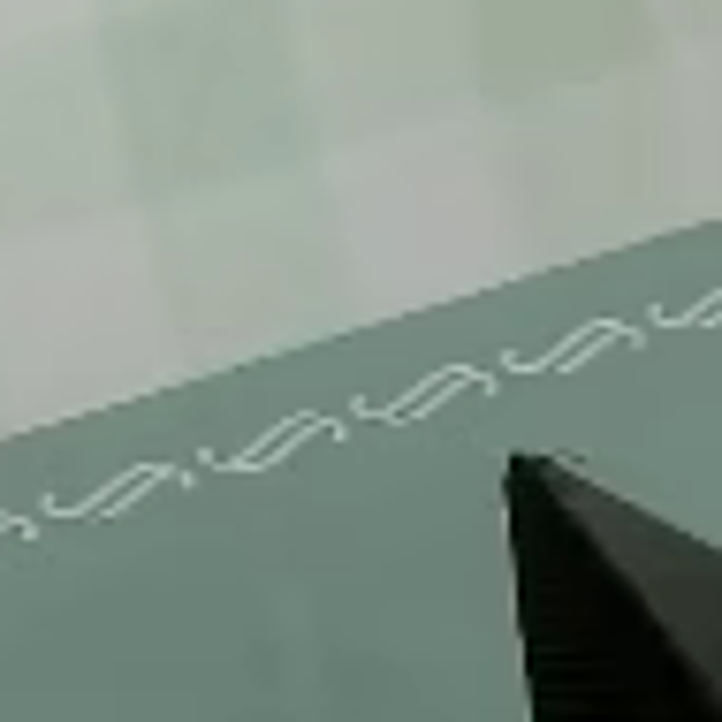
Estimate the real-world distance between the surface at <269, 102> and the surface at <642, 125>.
Straight line: 84 millimetres.
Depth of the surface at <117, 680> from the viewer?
The camera is 393 millimetres from the surface at <117, 680>.
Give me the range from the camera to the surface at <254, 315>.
The depth is 389 millimetres.
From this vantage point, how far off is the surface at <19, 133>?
That's 370 millimetres.
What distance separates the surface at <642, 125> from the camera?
About 406 millimetres from the camera.
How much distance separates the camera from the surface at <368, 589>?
Somewhere near 405 millimetres.
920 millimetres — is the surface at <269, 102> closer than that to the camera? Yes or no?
Yes
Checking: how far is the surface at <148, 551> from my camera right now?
I'd say 391 millimetres.
